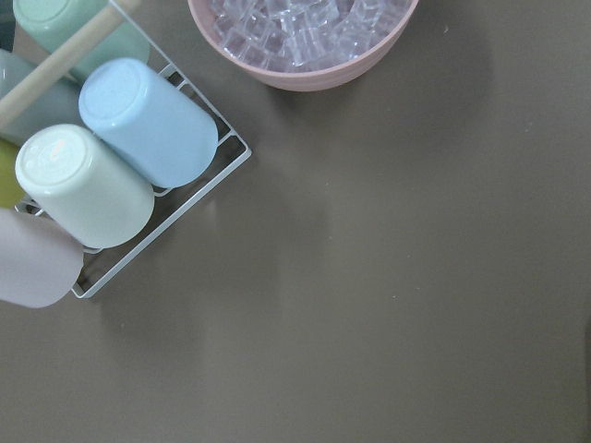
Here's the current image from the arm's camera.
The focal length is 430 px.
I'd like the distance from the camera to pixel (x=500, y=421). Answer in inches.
13.7 in
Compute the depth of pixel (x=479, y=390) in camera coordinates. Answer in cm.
35.2 cm
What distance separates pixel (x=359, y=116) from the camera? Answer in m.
0.395 m
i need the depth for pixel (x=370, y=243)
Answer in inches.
14.9 in
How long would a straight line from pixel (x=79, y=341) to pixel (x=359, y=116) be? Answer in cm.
34.0 cm
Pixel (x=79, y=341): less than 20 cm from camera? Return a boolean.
false
